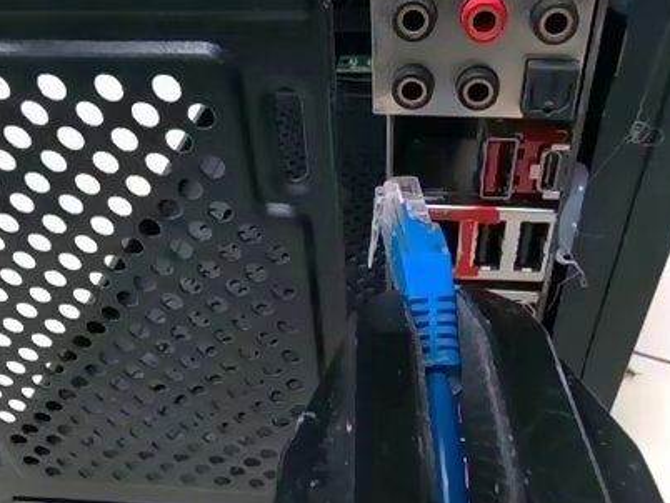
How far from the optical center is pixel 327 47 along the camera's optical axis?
4.50 inches

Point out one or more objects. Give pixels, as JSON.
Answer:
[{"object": "blue cable", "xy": [442, 420]}]

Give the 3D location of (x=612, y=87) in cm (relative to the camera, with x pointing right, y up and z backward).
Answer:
(4.9, 2.9, -11.3)

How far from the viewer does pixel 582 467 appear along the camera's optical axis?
0.196 feet

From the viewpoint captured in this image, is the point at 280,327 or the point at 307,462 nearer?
the point at 307,462

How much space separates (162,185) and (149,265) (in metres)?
0.023

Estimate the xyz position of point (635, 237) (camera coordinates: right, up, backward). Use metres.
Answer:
(0.061, 0.003, -0.131)

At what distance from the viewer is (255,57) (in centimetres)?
11.6

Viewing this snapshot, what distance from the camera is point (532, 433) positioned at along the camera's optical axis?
2.43 inches

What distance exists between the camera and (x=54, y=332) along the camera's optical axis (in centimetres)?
16.6

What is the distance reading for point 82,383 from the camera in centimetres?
17.9

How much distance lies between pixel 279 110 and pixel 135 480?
138 mm

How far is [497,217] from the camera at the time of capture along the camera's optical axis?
0.440ft

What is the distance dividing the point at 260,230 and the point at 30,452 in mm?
117

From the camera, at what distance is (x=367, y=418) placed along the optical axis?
65 mm

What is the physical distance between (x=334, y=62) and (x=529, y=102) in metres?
0.036

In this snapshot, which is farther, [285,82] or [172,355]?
[172,355]

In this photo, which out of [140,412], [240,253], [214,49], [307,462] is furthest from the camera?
[140,412]
